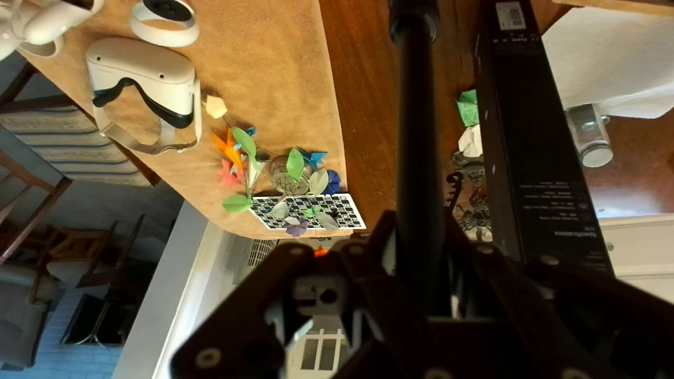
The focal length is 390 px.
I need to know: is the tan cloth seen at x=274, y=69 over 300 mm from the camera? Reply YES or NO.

YES

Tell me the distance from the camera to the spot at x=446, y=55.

approx. 606 mm

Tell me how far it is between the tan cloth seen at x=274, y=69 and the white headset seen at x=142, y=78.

approx. 206 mm

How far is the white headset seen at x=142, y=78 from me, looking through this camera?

approx. 598 mm

